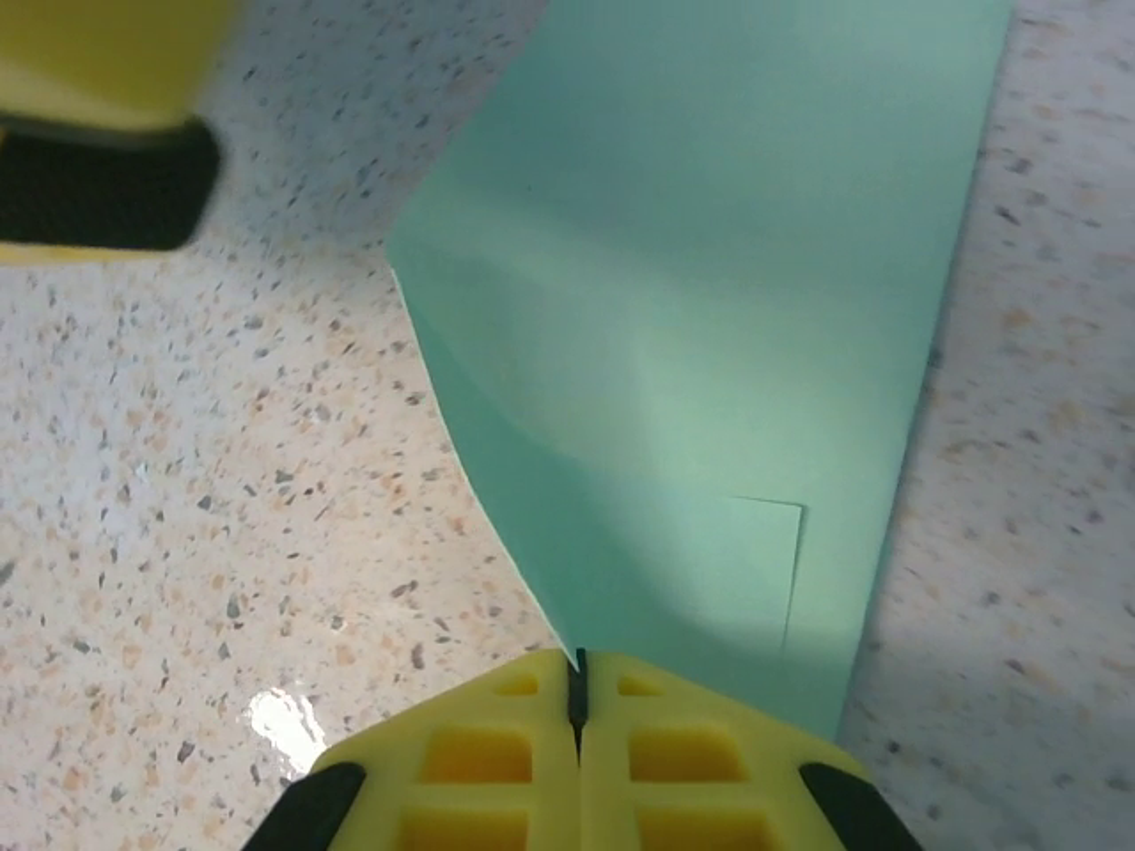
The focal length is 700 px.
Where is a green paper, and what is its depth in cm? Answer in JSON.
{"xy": [671, 257], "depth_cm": 12.8}
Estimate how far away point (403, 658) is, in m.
0.116
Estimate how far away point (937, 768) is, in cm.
9.2
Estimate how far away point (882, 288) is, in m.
0.116
